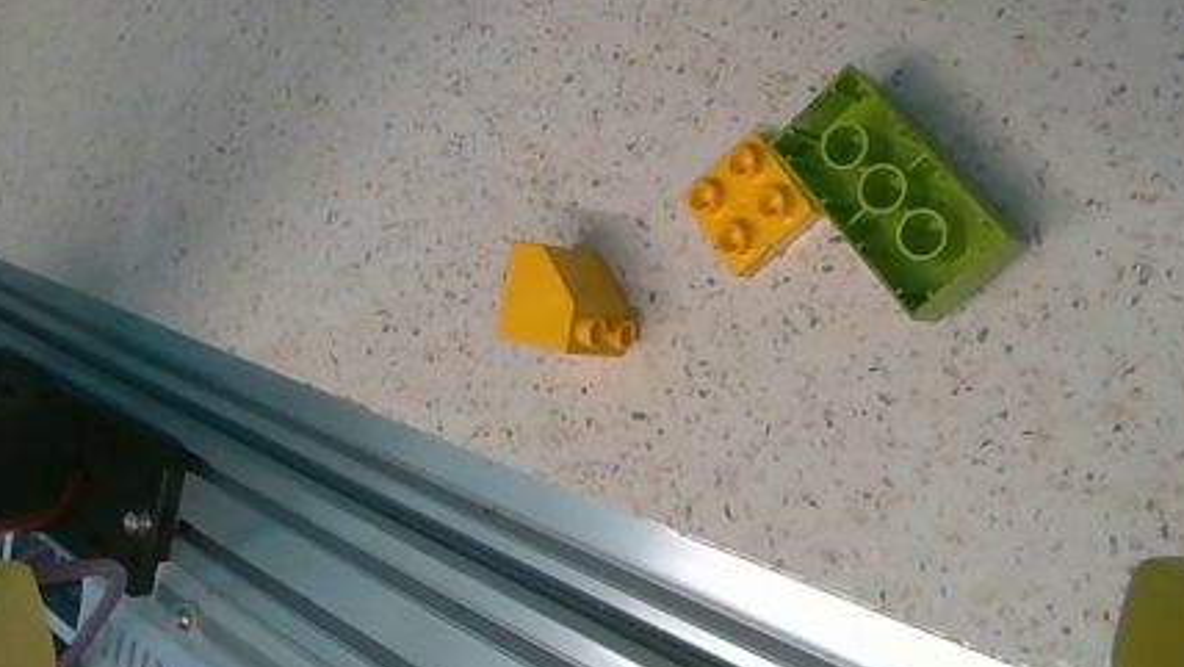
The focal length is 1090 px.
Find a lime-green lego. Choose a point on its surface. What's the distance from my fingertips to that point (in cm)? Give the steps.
Where the fingertips would meet: pixel (579, 612), depth ≈ 9.3 cm
Lime-green lego: pixel (919, 225), depth ≈ 27.8 cm
Ahead = object depth − fingertip depth = 27.8 − 9.3 = 18.5 cm
Right of the fingertips ≈ 9.0 cm
Down from the fingertips ≈ -3.1 cm
Straight-line distance = √(ahead² + right² + down²) = √(18.5² + 9.0² + (-3.1)²) = 20.8 cm
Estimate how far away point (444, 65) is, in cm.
41.7
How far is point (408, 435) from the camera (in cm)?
41.0
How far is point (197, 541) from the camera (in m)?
0.481
